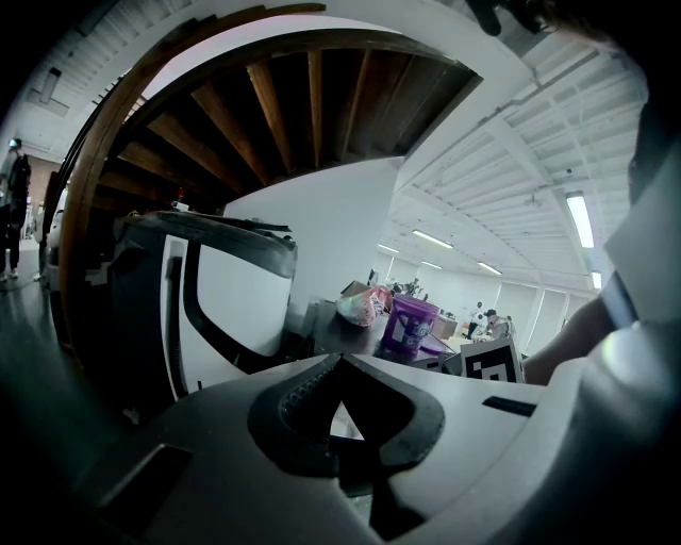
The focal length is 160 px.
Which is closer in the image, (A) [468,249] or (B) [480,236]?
(B) [480,236]

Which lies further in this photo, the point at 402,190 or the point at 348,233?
the point at 402,190

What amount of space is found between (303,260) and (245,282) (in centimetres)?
126.2

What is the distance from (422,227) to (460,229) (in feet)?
2.92

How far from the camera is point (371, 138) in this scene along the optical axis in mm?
1215

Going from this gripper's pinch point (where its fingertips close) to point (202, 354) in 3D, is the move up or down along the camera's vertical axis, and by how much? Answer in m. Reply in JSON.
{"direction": "down", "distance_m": 0.183}

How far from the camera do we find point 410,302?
0.47 metres

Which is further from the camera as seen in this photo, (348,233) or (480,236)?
(480,236)

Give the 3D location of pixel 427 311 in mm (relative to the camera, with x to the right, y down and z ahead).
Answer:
(272, 114, 451)

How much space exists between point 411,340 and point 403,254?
4.55m

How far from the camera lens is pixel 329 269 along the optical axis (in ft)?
5.61

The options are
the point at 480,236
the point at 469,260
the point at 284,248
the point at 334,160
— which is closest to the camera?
the point at 284,248

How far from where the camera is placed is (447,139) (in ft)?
3.28

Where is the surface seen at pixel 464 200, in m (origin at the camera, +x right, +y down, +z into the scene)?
(2.038, -1.197, 2.076)

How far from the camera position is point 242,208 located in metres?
1.49

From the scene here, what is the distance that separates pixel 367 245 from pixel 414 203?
1729 millimetres

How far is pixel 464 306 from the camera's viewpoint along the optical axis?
457.2 centimetres

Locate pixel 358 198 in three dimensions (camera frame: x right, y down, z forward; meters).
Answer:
(0.212, -0.823, 1.636)

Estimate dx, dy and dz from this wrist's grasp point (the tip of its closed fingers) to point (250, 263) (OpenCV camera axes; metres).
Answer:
(-0.244, -0.083, 0.291)

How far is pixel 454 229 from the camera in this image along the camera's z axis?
2.98 m

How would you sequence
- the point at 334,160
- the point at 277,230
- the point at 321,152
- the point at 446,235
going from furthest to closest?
1. the point at 446,235
2. the point at 334,160
3. the point at 321,152
4. the point at 277,230

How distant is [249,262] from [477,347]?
19.16 inches

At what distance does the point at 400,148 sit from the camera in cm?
151.3

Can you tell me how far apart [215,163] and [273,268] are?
4.063ft

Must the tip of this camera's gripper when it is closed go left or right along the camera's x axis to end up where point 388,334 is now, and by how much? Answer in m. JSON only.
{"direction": "right", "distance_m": 0.161}

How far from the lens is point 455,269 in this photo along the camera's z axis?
455.2 centimetres

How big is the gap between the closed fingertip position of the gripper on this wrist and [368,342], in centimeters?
42.5
